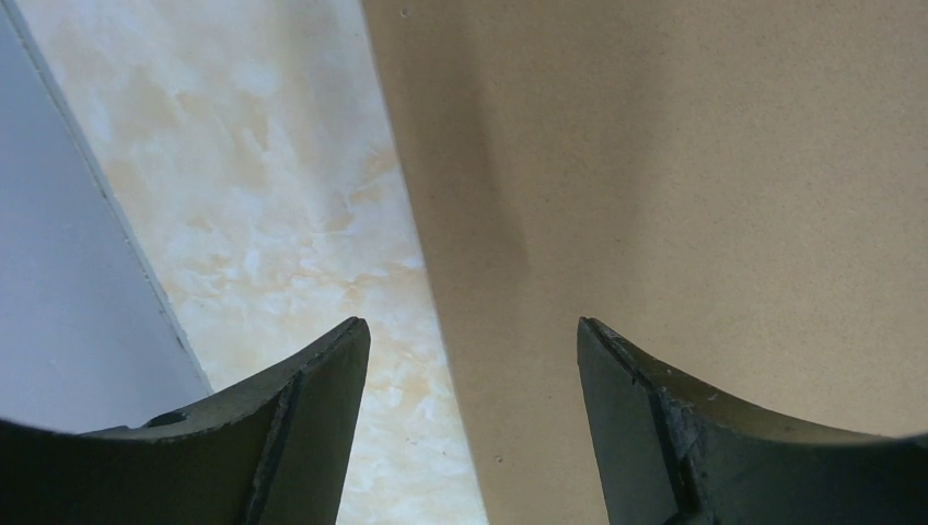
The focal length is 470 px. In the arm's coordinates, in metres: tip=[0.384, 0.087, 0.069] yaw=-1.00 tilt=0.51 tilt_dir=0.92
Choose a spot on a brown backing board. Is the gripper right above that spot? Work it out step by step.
Brown backing board: at (665, 158)
Spot straight below the gripper: (494, 266)
Error right in the picture ≈ 0.059 m
Error up in the picture ≈ 0.046 m
Picture right, in the arm's axes = (cos(yaw), sin(yaw)) = (cos(-1.00), sin(-1.00)) = (0.540, -0.841)
Picture up, in the arm's axes = (-sin(yaw), cos(yaw)) = (0.841, 0.540)
Move = error right · picture right + error up · picture up = 0.059 · (0.540, -0.841) + 0.046 · (0.841, 0.540) = (0.071, -0.025) m
New position = tip + move = (0.384, 0.087) + (0.071, -0.025) = (0.455, 0.062) m
Distance to move = √(0.071² + (-0.025)²) = 0.075 m
Lined up (within 0.02 m)? 0.075 ≥ 0.02, so no
